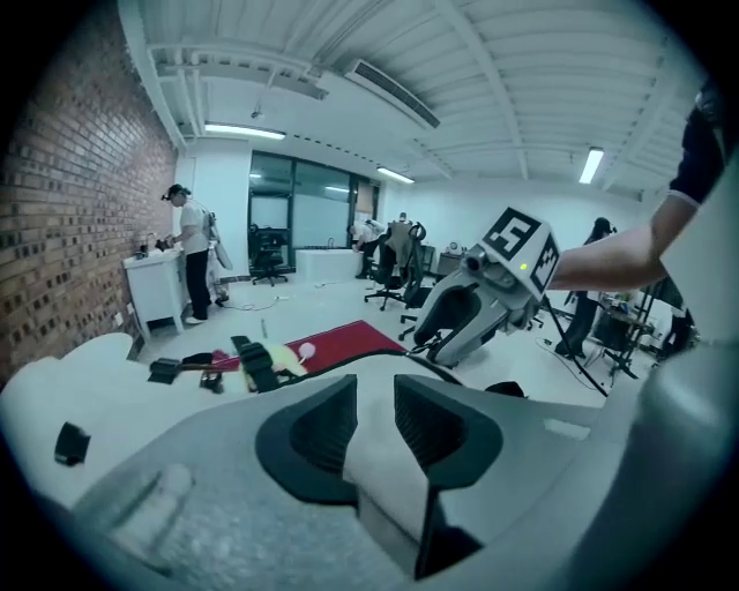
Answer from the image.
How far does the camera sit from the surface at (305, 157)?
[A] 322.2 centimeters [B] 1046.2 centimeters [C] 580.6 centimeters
[A]
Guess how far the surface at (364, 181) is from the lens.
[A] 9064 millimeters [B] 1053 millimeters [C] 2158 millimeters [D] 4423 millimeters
[D]
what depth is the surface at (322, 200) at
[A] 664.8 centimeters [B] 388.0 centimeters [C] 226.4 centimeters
[B]
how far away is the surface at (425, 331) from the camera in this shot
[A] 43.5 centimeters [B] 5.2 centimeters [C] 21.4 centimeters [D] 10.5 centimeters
[C]
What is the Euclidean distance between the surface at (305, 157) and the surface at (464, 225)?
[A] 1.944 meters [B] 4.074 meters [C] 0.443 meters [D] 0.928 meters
[B]
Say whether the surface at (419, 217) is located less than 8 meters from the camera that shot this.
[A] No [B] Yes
[B]
